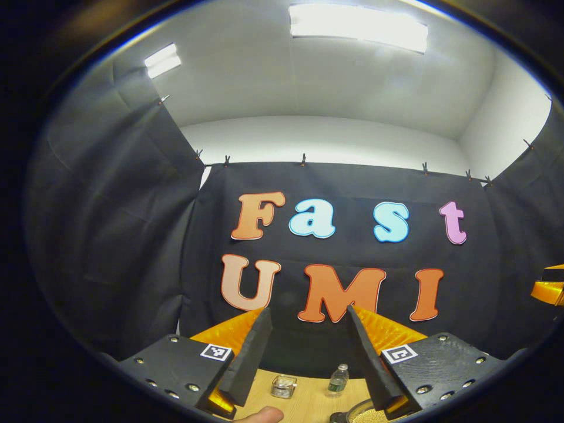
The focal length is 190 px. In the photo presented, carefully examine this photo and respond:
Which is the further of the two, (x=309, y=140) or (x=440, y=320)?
(x=309, y=140)

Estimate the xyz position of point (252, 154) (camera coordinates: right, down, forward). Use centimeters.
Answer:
(-28.6, -60.7, 166.6)

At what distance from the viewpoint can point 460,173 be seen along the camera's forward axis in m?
1.198

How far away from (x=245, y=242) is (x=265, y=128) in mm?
1502

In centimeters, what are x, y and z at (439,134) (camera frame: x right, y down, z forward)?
(193.8, -114.0, 151.9)

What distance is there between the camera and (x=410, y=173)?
0.918 m

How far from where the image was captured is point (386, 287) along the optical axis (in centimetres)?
64.3

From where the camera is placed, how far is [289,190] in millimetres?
1063

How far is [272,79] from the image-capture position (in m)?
1.432

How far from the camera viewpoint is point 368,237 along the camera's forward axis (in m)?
0.796

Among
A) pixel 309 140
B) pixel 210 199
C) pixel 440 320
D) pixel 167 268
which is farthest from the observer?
pixel 309 140

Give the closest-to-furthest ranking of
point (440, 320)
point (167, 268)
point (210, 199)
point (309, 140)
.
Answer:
point (440, 320)
point (167, 268)
point (210, 199)
point (309, 140)

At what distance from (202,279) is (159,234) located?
0.361 meters

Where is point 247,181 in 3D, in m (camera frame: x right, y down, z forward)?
(-0.224, -0.214, 1.167)

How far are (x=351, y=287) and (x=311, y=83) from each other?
77.07 inches

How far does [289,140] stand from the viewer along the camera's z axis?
170.1cm

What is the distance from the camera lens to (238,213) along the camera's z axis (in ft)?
3.470

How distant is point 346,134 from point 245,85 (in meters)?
1.260

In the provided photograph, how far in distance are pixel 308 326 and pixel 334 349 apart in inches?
7.54

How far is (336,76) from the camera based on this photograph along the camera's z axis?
1250 mm

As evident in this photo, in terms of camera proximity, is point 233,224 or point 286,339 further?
point 233,224

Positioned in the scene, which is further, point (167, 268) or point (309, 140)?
point (309, 140)

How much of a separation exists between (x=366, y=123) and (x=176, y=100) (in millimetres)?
2391
